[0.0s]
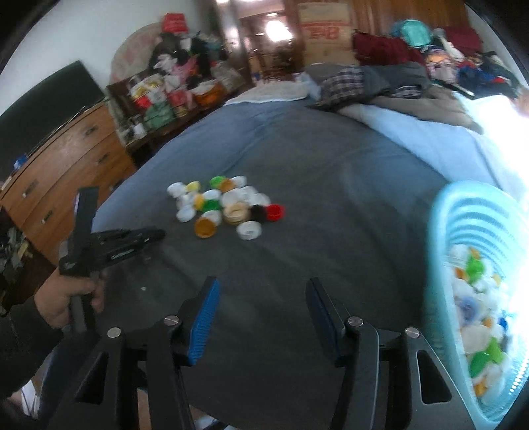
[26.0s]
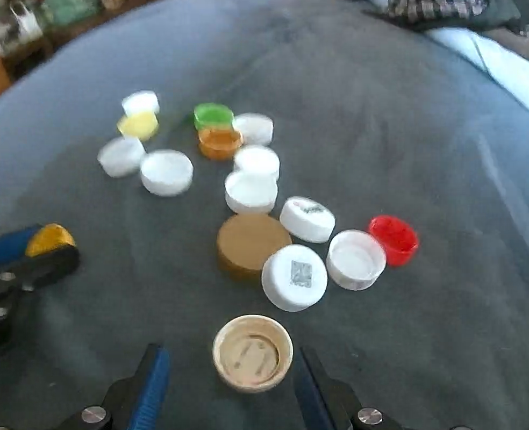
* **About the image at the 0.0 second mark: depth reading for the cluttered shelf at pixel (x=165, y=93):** 120.2 cm
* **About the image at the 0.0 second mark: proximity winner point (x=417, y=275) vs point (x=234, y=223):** point (x=417, y=275)
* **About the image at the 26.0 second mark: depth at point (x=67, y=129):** 25.8 cm
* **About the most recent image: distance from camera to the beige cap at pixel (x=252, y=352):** 12.6 cm
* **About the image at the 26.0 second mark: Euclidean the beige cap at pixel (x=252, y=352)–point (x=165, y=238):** 8.3 cm
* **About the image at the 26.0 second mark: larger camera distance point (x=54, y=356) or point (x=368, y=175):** point (x=368, y=175)
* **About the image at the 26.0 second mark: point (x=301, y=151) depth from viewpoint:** 23.8 cm
